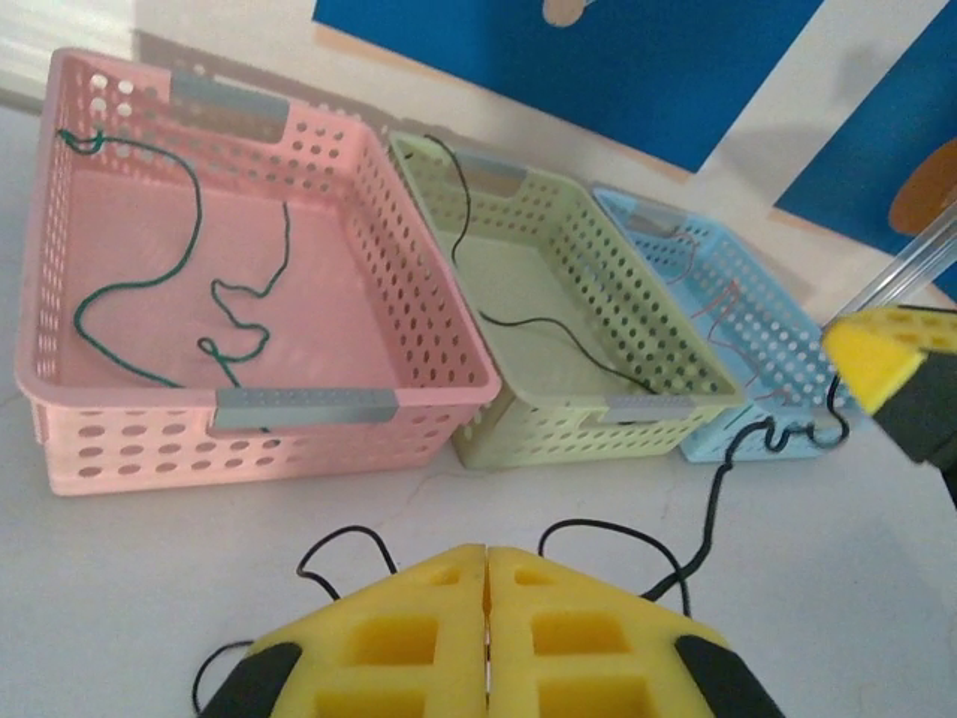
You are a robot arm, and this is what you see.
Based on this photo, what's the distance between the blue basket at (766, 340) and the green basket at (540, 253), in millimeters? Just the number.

261

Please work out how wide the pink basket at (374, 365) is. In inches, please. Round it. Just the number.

9

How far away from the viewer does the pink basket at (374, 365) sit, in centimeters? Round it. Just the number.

40

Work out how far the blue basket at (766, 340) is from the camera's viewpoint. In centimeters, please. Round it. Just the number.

63

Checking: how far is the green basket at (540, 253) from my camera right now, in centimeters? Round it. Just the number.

62

